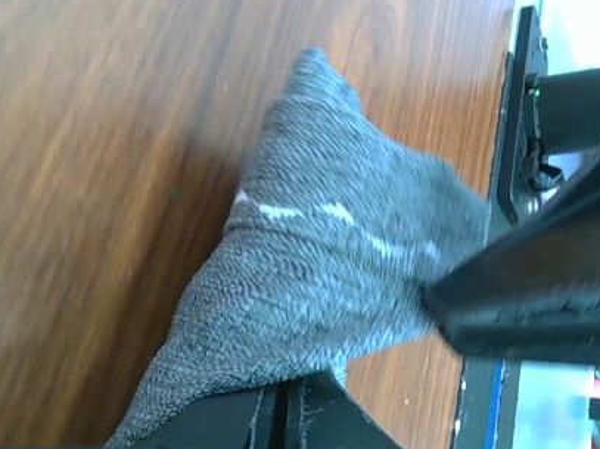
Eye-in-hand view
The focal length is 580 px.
Between pixel (367,374) and pixel (534,184), which is further from where the shot was taken? -> pixel (534,184)
Between pixel (451,331) and pixel (429,355), which is further from where the shot was taken? -> pixel (429,355)
Between pixel (441,327) and pixel (509,202), which is further from where the shot was taken? -> pixel (509,202)
Between pixel (451,331) and pixel (509,202), how far is it? I need it in cm. -> 31.7
Depth to pixel (249,354), please. I need it in cm. -> 10.1
Could you work out the distance between pixel (249,354) and pixel (367,374)? I need it in cm. -> 13.5
